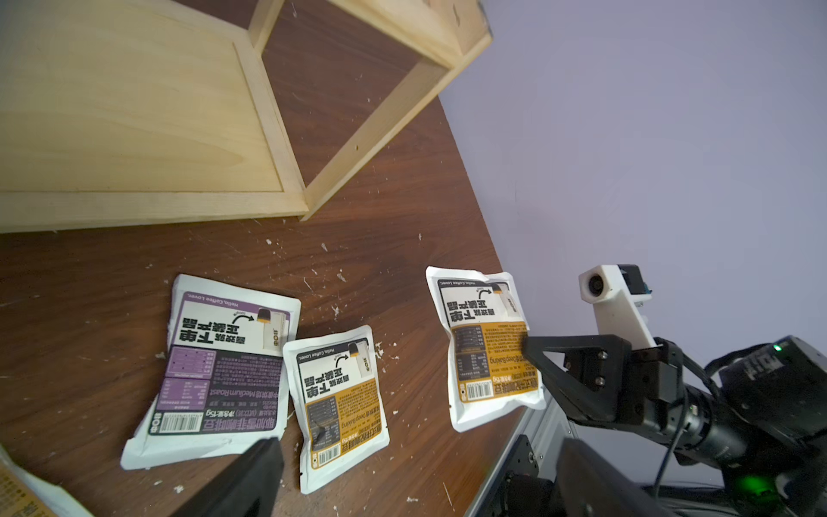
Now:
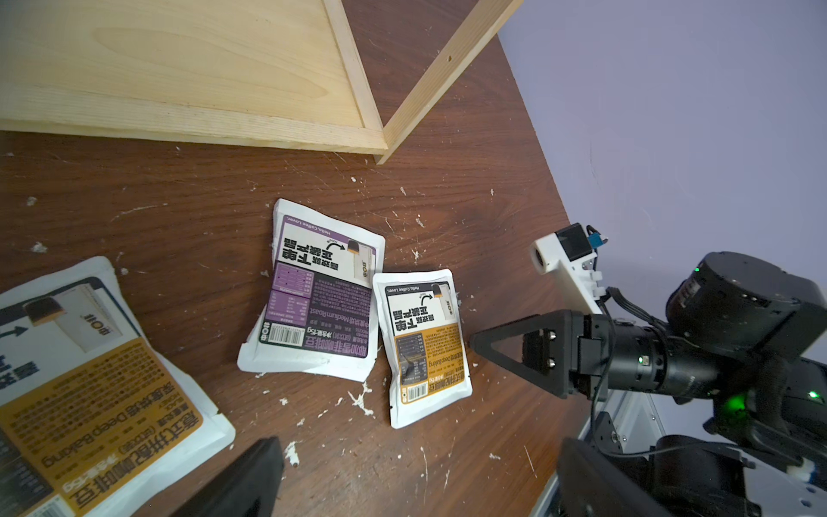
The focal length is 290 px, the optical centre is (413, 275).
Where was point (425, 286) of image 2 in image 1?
[341, 347]
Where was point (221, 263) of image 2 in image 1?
[106, 352]
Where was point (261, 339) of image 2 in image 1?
[151, 431]
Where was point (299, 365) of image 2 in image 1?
[194, 451]
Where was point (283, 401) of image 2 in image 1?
[178, 488]
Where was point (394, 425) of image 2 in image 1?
[304, 491]
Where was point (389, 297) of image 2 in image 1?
[301, 365]
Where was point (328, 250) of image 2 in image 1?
[235, 323]
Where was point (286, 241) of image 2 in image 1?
[185, 321]
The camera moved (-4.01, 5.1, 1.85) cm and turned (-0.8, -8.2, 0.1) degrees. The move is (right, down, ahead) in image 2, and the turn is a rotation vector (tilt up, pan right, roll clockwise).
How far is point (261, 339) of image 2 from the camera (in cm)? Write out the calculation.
Match in image 1: (151, 431)
Lens distortion: small, but non-square pixels can throw off triangulation
Depth by eye ≈ 18.6 cm
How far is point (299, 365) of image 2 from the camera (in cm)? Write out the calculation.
Match in image 1: (194, 451)
Lens distortion: small, but non-square pixels can throw off triangulation
Depth by eye ≈ 19.8 cm
